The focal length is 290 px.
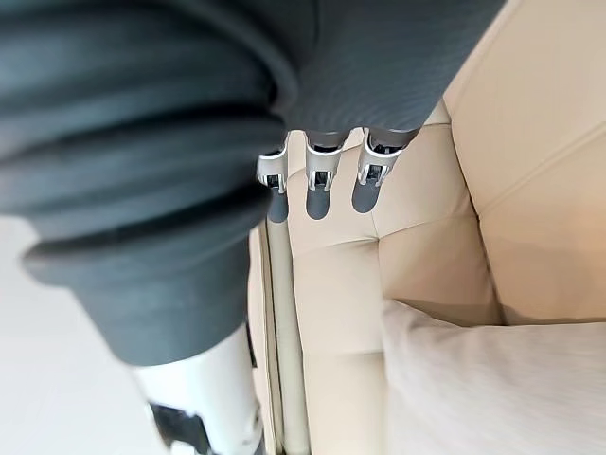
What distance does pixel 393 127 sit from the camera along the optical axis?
9.4cm

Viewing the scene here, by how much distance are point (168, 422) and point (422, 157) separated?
1.778ft

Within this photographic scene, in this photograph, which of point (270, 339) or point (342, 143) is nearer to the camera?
point (342, 143)

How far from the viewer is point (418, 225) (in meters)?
0.49

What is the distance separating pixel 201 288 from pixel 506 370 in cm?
30.2

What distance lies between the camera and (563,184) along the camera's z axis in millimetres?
269

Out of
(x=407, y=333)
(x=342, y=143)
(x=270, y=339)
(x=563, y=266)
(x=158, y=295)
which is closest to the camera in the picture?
(x=158, y=295)

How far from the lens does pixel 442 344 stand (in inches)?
13.15

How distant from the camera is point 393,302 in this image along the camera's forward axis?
48.4cm

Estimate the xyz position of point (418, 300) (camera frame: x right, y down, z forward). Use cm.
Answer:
(19.9, 10.1, 46.6)

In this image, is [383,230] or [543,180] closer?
[543,180]

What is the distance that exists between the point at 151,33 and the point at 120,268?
0.04m

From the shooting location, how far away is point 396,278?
1.619 ft

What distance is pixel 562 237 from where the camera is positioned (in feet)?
0.91

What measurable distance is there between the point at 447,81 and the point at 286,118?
48 millimetres

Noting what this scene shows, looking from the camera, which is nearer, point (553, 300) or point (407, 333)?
point (553, 300)

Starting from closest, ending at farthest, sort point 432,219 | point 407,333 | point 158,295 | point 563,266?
1. point 158,295
2. point 563,266
3. point 407,333
4. point 432,219

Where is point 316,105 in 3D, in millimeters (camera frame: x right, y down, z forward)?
(6, -36, 77)

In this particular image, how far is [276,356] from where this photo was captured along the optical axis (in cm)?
68.0

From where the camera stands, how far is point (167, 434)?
69mm

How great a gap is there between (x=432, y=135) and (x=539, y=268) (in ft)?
0.97

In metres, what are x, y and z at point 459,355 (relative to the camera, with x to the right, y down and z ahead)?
(0.173, 0.123, 0.302)

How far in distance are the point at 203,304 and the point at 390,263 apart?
48.1 cm
